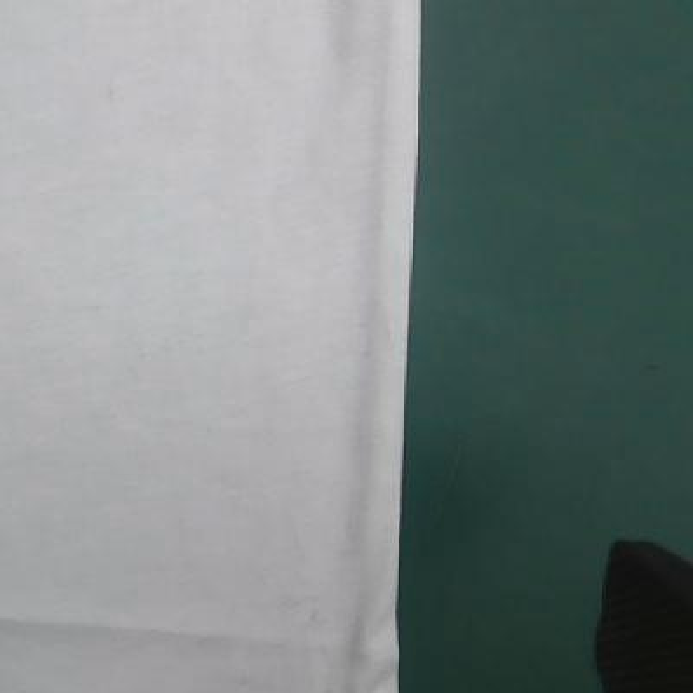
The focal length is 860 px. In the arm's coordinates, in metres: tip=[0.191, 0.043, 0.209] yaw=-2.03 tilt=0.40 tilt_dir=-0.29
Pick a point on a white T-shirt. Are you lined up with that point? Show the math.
White T-shirt: at (65, 256)
Where the gripper would land: (308, 502)
Error right in the image ≈ -0.073 m
Error up in the image ≈ 0.071 m
Image right, in the arm's axes = (cos(yaw), sin(yaw)) = (cos(-2.03), sin(-2.03)) = (-0.443, -0.896)
Image up, in the arm's axes = (-sin(yaw), cos(yaw)) = (0.896, -0.443)
Move = error right * image right + error up * image up = -0.073 * (-0.443, -0.896) + 0.071 * (0.896, -0.443) = (0.096, 0.034) m
Target = tip + move = (0.191, 0.043) + (0.096, 0.034) = (0.287, 0.077) m
Length of the move = sqrt(0.096^2 + 0.034^2) = 0.102 m
Lined up (within 0.02 m)? 0.102 >= 0.02, so no
